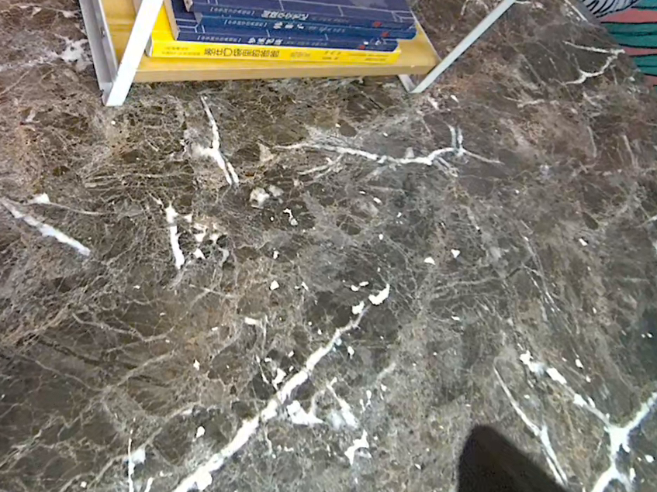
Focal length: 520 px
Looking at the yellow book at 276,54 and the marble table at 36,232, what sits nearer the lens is the marble table.
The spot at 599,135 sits 62.9 centimetres from the camera.
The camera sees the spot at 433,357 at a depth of 38.3 centimetres.
